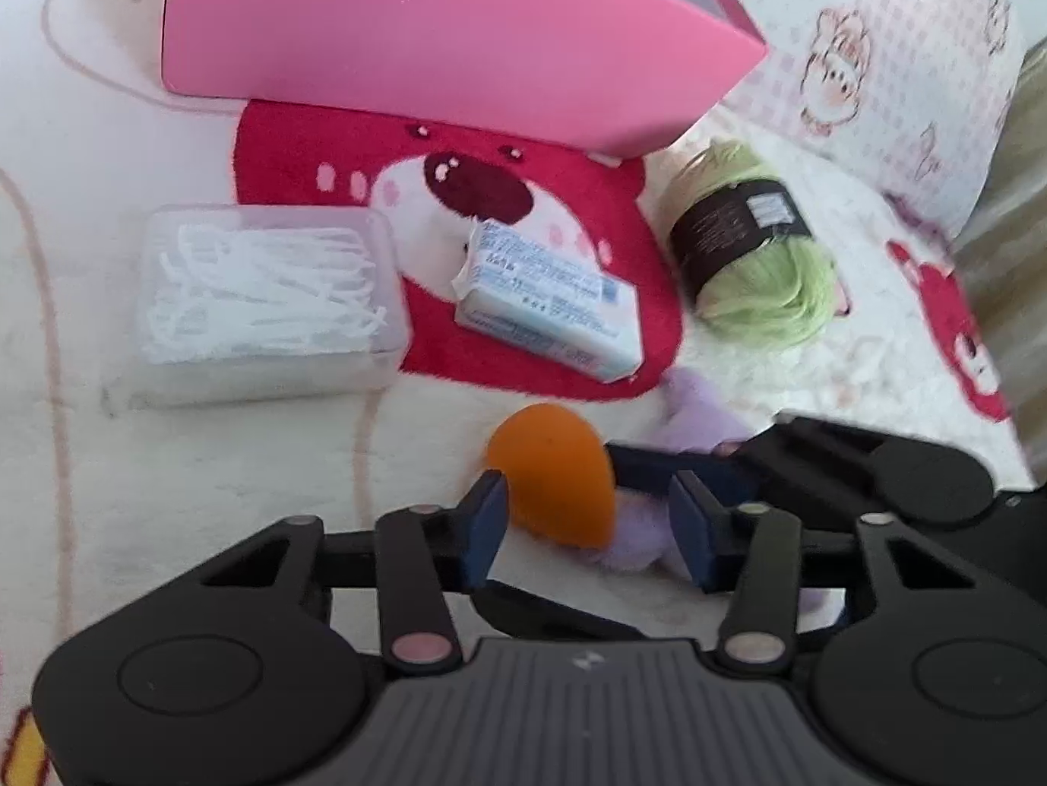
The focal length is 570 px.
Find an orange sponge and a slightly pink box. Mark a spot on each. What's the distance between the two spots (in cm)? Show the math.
Orange sponge: at (551, 457), depth ≈ 17.5 cm
Slightly pink box: at (568, 14), depth ≈ 21.2 cm
Difference in the image plane ≈ 17.7 cm
Depth difference = 21.2 - 17.5 = 3.7 cm
Distance = sqrt(difference in the image plane^2 + depth difference^2) = sqrt(17.7^2 + 3.7^2) = 18.1 cm
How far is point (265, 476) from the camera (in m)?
0.15
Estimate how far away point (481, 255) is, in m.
0.21
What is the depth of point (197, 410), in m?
0.14
